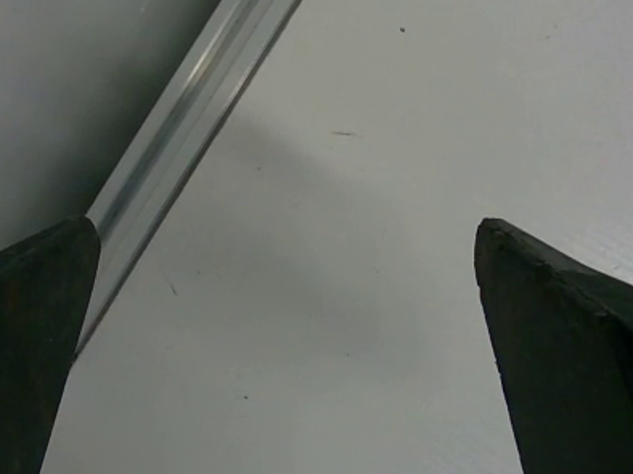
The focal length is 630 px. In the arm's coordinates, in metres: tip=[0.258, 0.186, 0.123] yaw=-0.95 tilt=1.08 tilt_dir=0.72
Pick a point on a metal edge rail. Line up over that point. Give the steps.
Metal edge rail: at (257, 5)
Going straight down, the gripper lands at: (350, 254)
Error right in the picture ≈ -0.045 m
Error up in the picture ≈ 0.123 m
Picture right, in the arm's axes = (cos(yaw), sin(yaw)) = (cos(-0.95), sin(-0.95)) = (0.582, -0.813)
Picture up, in the arm's axes = (-sin(yaw), cos(yaw)) = (0.813, 0.582)
Move = error right × picture right + error up × picture up = -0.045 × (0.582, -0.813) + 0.123 × (0.813, 0.582) = (0.074, 0.108) m
Goal = tip + move = (0.258, 0.186) + (0.074, 0.108) = (0.332, 0.294) m
Length of the move = √(0.074² + 0.108²) = 0.131 m
Already lined up (within 0.02 m)? 0.131 ≥ 0.02, so no
